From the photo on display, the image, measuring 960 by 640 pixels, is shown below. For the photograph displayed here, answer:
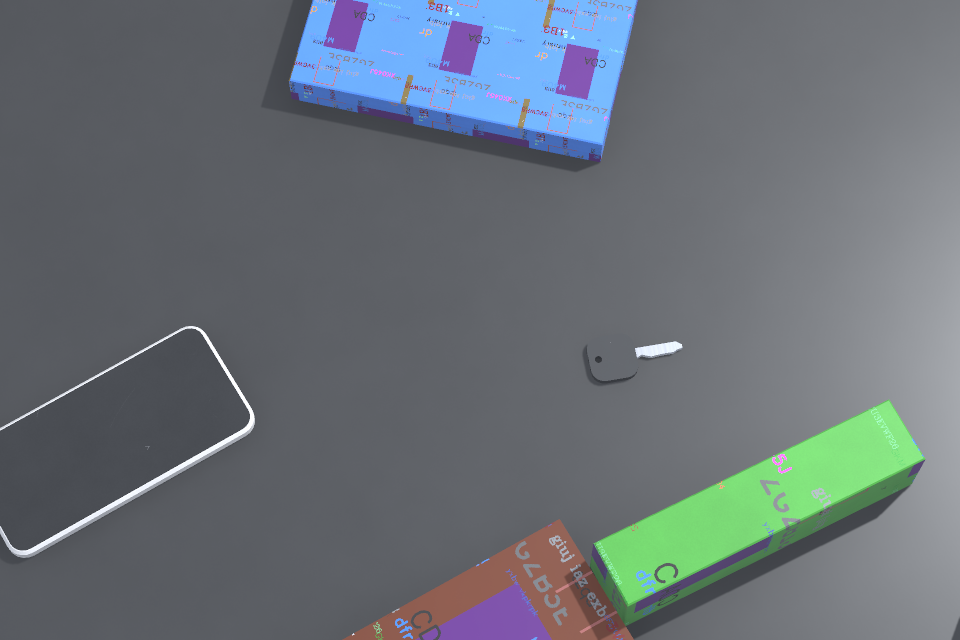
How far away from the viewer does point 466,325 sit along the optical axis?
125.2 cm

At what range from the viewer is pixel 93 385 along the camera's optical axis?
4.034ft

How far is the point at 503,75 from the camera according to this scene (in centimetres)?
128.5

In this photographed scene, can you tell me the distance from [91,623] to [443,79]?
0.36 metres

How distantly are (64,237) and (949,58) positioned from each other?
20.44 inches

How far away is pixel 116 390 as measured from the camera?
4.030 ft

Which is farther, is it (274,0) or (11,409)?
(274,0)

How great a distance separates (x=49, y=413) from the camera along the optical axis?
4.014 ft

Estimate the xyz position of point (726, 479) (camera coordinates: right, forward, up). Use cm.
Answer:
(12.8, 117.2, -8.3)

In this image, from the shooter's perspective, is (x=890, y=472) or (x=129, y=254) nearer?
(x=890, y=472)

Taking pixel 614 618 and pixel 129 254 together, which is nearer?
pixel 614 618

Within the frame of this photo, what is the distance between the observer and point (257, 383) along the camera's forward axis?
1239 mm

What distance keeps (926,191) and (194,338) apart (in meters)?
0.42

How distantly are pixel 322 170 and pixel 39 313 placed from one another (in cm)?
17.8

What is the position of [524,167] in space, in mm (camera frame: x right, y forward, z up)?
(25, 1289, 87)

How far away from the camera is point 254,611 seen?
1.19m

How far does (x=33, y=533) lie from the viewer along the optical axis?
119.8 cm
